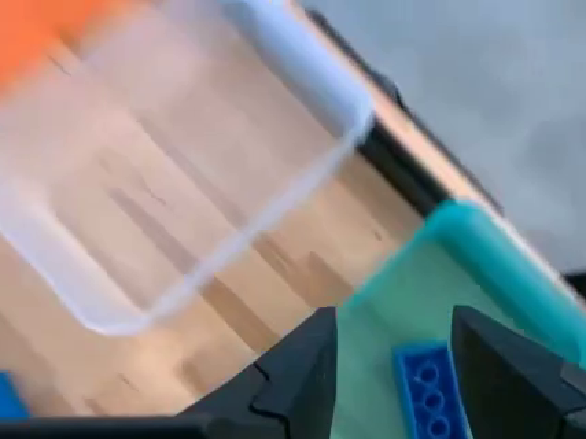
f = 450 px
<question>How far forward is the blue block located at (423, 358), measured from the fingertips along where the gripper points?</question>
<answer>Estimated 12.5 centimeters.</answer>
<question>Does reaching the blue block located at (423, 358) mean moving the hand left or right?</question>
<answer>Right, as far as I can tell.</answer>
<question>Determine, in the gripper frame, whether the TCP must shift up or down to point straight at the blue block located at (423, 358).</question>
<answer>Shift down.</answer>
